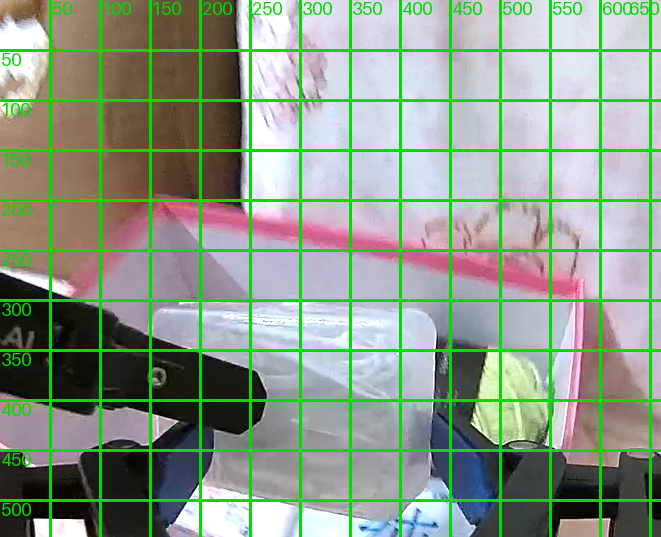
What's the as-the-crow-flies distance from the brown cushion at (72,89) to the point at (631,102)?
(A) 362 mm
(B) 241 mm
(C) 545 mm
(A) 362 mm
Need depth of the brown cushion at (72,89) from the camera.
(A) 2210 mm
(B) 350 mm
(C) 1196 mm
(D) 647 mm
(B) 350 mm
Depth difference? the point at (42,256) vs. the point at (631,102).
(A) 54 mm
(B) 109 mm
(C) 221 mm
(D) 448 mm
(C) 221 mm
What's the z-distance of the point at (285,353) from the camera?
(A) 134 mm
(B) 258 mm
(A) 134 mm
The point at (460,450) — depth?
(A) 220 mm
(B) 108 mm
(B) 108 mm
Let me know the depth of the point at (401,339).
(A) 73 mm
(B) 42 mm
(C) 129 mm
(C) 129 mm
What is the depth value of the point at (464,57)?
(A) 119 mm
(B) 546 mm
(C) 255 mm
(C) 255 mm
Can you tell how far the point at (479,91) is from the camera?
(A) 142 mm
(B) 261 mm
(B) 261 mm
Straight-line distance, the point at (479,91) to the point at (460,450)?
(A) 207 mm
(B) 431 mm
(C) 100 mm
(A) 207 mm
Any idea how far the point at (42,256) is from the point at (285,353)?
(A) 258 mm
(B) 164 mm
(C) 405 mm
(C) 405 mm
